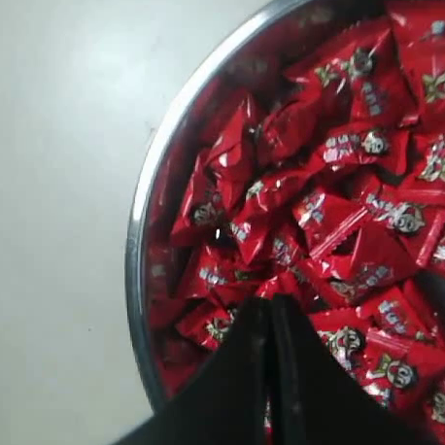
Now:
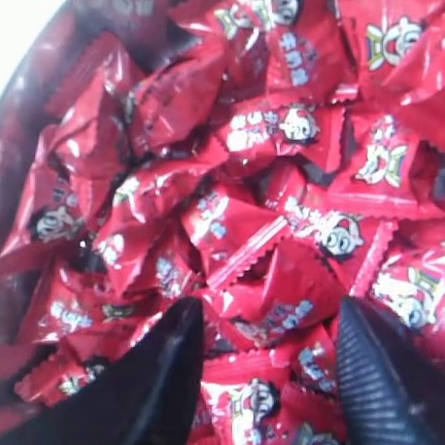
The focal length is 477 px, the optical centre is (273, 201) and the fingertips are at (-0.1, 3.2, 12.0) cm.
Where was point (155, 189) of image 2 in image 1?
[274, 189]
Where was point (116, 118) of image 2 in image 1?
[249, 141]
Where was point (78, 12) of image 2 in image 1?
[222, 73]
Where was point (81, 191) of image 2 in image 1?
[224, 191]
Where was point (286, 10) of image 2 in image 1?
[364, 67]
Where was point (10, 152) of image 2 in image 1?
[174, 167]
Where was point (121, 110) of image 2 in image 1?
[252, 136]
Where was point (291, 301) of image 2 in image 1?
[372, 266]
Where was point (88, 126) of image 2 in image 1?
[235, 147]
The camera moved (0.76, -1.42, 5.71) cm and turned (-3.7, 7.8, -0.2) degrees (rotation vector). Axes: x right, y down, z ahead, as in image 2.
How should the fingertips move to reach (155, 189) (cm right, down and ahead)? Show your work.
Match in image 1: (274, 189)
Lens distortion: small
With the camera's turn undone = (274, 189) rotated by (3.7, -7.8, 0.2) degrees = (209, 158)
Shift in x = 209 - 155 = 54 px
Pixels from centre = 209 - 273 = -64 px
Depth = (focal length * move right - pixels from centre * move ahead) / shift = (477 * 0.76 - (-64) * 5.71) / 54 = (362.52 - (-365.44)) / 54 = 727.96 / 54 = 13.5 cm
Right of the camera = (x - centre x) * depth / focal length = (155 - 273) * 13.5 / 477 = -3.3 cm
Down from the camera = (y - centre y) * depth / focal length = (189 - 201) * 13.5 / 477 = -0.3 cm
From the fingertips = (right, down, depth) - fingertips = (-3.3, -0.3, 13.5) - (-0.1, 3.2, 12.0) = (-3.2, -3.5, 1.5) cm
Is that point where the fingertips would close? no
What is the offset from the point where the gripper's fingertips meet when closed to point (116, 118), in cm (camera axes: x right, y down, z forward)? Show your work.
Match in image 1: (249, 141)
Lens distortion: small
With the camera's turn undone = (249, 141) rotated by (3.7, -7.8, 0.2) degrees = (183, 108)
Shift in x = 183 - 116 = 67 px
Pixels from centre = 183 - 273 = -90 px
Depth = (focal length * move right - pixels from centre * move ahead) / shift = (477 * 0.76 - (-90) * 5.71) / 67 = (362.52 - (-513.9)) / 67 = 876.42 / 67 = 13.1 cm
Right of the camera = (x - centre x) * depth / focal length = (116 - 273) * 13.1 / 477 = -4.3 cm
Down from the camera = (y - centre y) * depth / focal length = (118 - 201) * 13.1 / 477 = -2.3 cm
From the fingertips = (right, down, depth) - fingertips = (-4.3, -2.3, 13.1) - (-0.1, 3.2, 12.0) = (-4.2, -5.5, 1.1) cm
Is that point where the fingertips would close? no
